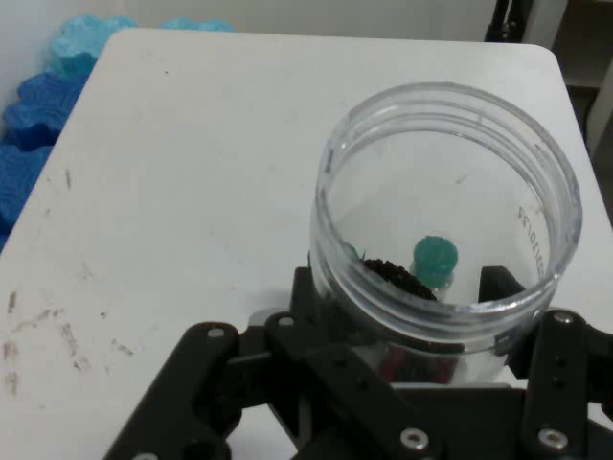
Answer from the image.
Query: Find out if the surface at (543, 432) is farther than 13 cm from the camera
(yes/no)
Result: no
Query: What's the camera's distance to the surface at (424, 393)?
Result: about 11.8 cm
Query: Is the surface at (102, 206) more than 100 cm from where the picture was taken? (yes/no)
Result: no
Query: distance camera the surface at (328, 29)
Result: about 91.6 cm
Query: From where the camera sits, does the surface at (90, 186) lie nearer than the surface at (17, 295)? (yes/no)
Result: no
Query: What's the distance to the surface at (192, 221) from the camera position?
Result: about 58.8 cm
Query: What's the spatial distance between the surface at (424, 393) and the surface at (328, 29)?
Result: about 87.1 cm
